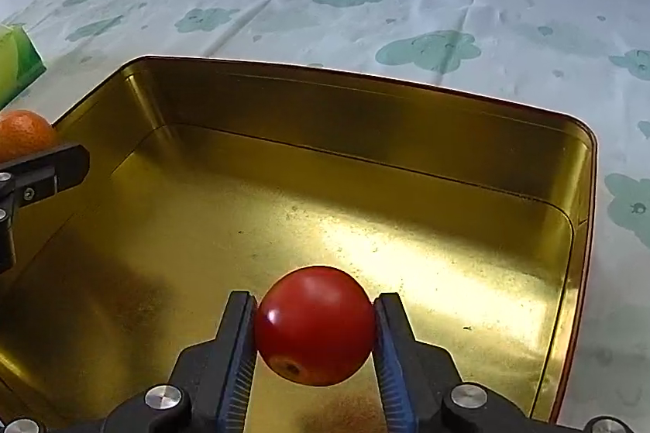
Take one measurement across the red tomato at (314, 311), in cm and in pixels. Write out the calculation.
Real size ≈ 2.9 cm
Opposite edges: (314, 266), (314, 385)
Size in the image = 385 − 266 = 119 px
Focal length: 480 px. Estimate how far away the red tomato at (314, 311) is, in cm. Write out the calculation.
Distance from the camera = focal length × real size / size in the image = 480 × 2.9 / 119 = 11.7 cm
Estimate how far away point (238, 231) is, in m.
0.21
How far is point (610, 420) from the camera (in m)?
0.07
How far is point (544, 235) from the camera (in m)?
0.18
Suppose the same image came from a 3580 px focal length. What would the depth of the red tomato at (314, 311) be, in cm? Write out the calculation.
Distance from the camera = focal length × real size / size in the image = 3580 × 2.9 / 119 = 87.2 cm
